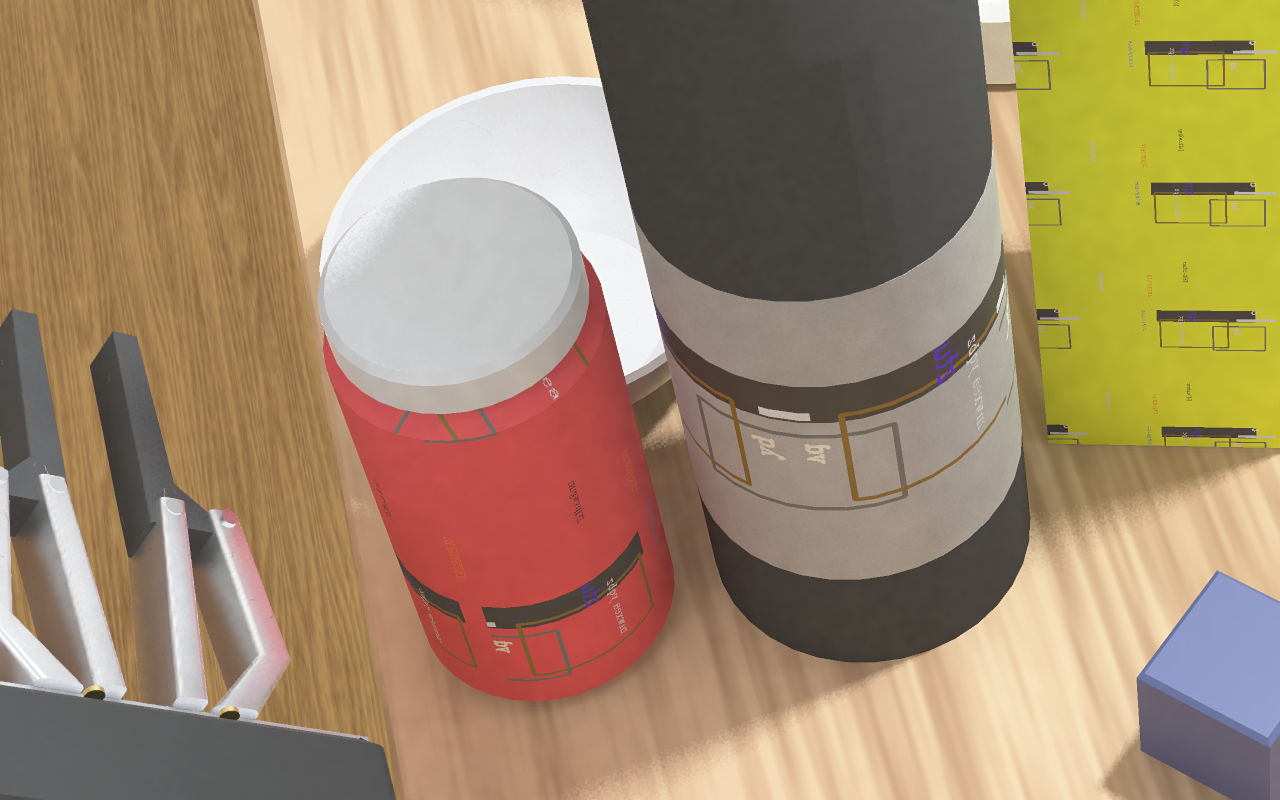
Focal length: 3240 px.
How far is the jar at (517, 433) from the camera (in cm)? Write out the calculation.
True size ≈ 6.9 cm
Endpoints: (365, 473), (631, 405)
Apparent size = √((631 − 365)² + (473 − 405)²) = 275 px
Depth = focal length × true size / apparent size = 3240 × 6.9 / 275 = 81.3 cm
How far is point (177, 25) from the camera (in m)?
2.29
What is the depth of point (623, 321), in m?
0.95
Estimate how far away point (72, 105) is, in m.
2.25
